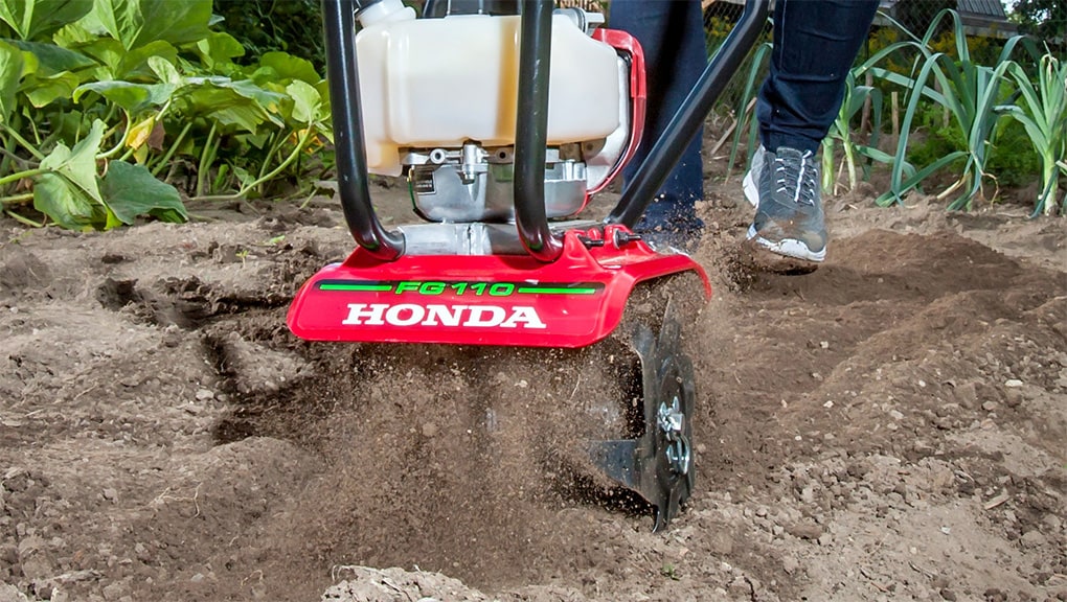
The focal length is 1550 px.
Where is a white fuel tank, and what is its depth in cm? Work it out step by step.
Pixel: (474, 86)
Edge pixels: (361, 88), (617, 80)
Size in the image = sqrt((617 - 361)^2 + (88 - 80)^2) = 256 px
Actual size: about 20.3 cm
Depth = focal length * actual size / size in the image = 1550 * 20.3 / 256 = 122.9 cm
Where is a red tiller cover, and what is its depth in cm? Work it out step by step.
Pixel: (482, 296)
Edge pixels: (290, 313), (706, 277)
Size in the image = sqrt((706 - 290)^2 + (313 - 277)^2) = 418 px
Actual size: about 33.0 cm
Depth = focal length * actual size / size in the image = 1550 * 33.0 / 418 = 122.4 cm
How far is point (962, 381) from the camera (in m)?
1.571
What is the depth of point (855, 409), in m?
1.526
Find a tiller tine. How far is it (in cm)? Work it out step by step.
Pixel: (659, 424)
Edge pixels: (653, 529), (671, 303)
Size in the image = sqrt((671 - 653)^2 + (529 - 303)^2) = 227 px
Actual size: about 18.5 cm
Depth = focal length * actual size / size in the image = 1550 * 18.5 / 227 = 126.3 cm
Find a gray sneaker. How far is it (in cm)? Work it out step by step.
Pixel: (790, 206)
Edge pixels: (785, 147), (795, 258)
Size in the image = sqrt((795 - 785)^2 + (258 - 147)^2) = 111 px
Actual size: about 12.4 cm
Depth = focal length * actual size / size in the image = 1550 * 12.4 / 111 = 173.2 cm
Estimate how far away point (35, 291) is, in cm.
177.4
